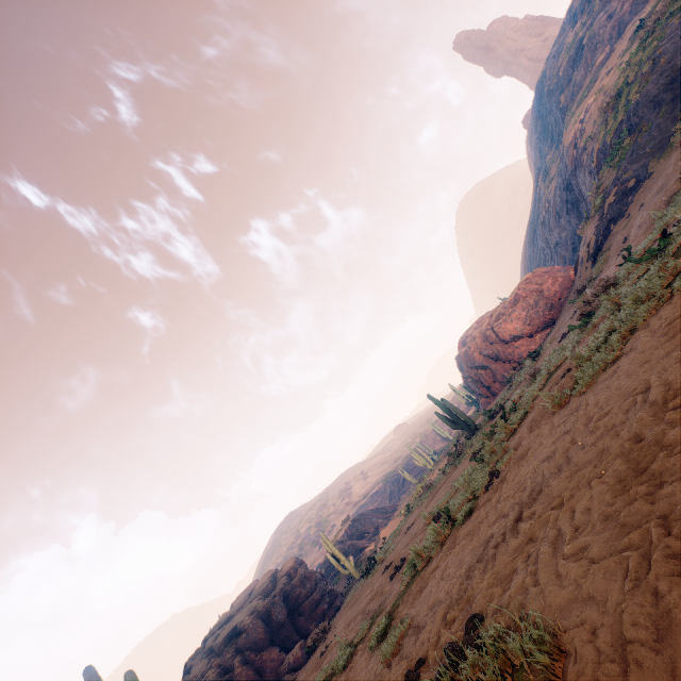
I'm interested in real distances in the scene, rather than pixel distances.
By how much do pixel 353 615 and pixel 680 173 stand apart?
703 inches

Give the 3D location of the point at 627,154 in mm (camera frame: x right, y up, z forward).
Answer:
(15462, 10012, 18359)

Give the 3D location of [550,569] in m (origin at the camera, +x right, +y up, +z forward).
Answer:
(1.61, -1.75, 2.60)

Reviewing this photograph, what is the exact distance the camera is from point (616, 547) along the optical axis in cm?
212

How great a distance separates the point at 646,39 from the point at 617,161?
931 centimetres

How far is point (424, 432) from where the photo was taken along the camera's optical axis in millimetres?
74438

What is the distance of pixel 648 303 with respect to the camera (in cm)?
494

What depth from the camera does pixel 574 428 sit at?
444 cm

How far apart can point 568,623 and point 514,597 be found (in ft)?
2.79

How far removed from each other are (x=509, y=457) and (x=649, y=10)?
142 feet

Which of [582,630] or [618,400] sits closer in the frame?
[582,630]

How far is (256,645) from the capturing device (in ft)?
51.7

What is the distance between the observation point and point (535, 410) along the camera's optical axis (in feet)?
25.7

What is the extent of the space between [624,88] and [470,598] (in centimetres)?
3045

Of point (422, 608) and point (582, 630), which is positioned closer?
point (582, 630)

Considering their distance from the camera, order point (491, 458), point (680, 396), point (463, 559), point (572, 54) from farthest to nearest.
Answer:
point (572, 54), point (491, 458), point (463, 559), point (680, 396)

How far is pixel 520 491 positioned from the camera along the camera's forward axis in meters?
4.61

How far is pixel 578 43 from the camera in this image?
4356 centimetres

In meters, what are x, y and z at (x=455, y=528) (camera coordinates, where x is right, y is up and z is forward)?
(2.24, -3.64, 6.60)

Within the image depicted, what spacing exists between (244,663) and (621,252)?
24.5 meters

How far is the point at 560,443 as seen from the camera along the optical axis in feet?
14.7

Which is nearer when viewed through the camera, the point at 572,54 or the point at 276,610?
the point at 276,610

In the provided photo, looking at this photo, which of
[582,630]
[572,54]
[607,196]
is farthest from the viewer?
[572,54]
